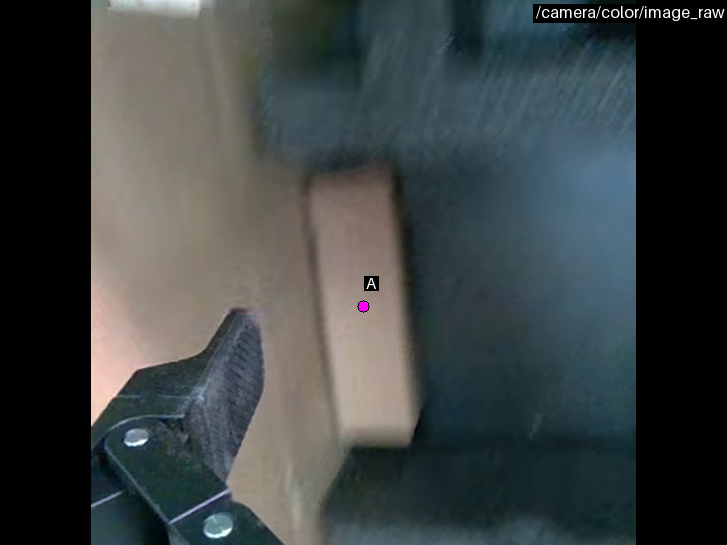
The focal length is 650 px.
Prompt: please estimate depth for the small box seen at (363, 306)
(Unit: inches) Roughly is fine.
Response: 17 in

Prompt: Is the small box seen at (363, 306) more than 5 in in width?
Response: no

